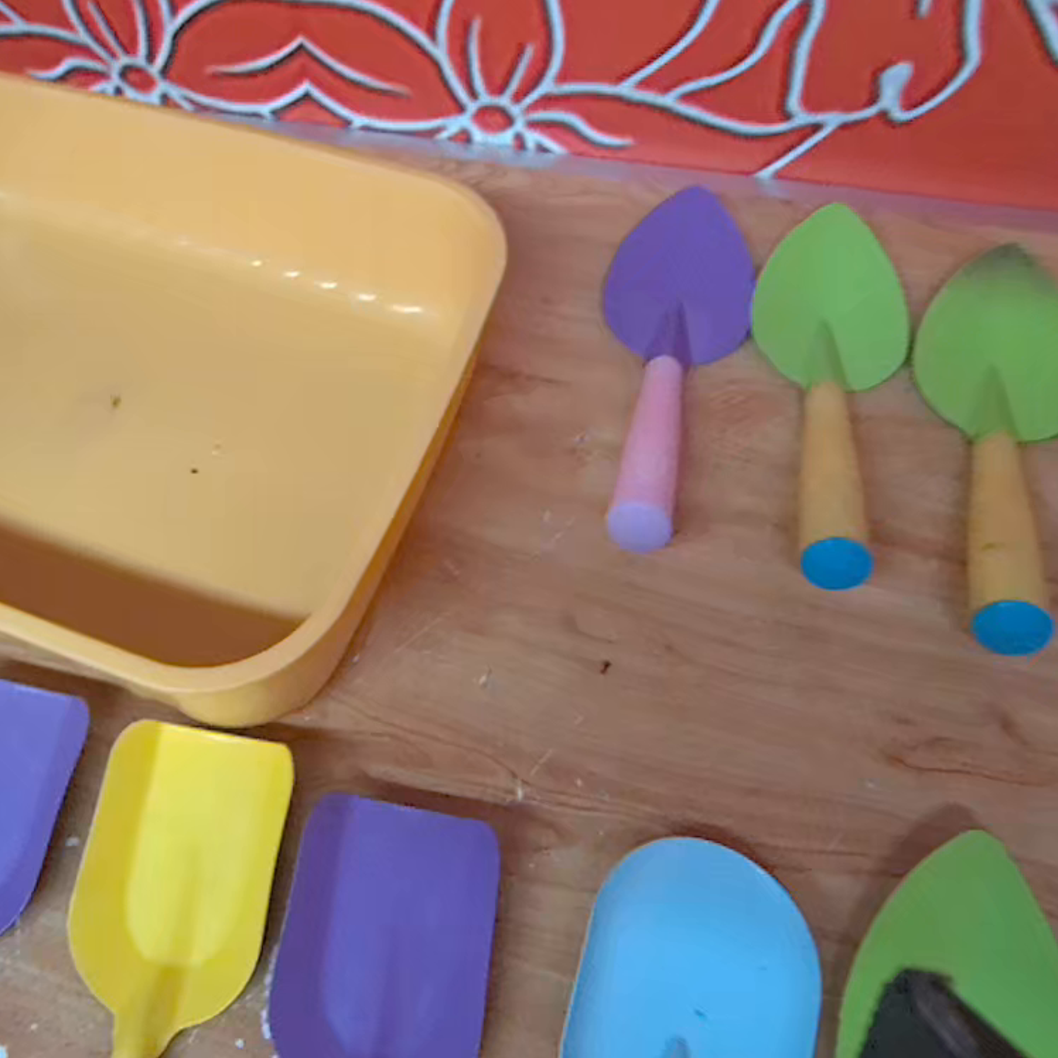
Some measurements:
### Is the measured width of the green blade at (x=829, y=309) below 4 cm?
No.

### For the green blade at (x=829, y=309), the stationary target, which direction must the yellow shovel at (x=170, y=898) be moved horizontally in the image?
right

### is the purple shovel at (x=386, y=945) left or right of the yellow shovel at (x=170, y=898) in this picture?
right

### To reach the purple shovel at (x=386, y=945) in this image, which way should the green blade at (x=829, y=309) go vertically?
down

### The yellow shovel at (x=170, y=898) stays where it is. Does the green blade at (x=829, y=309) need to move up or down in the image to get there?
down

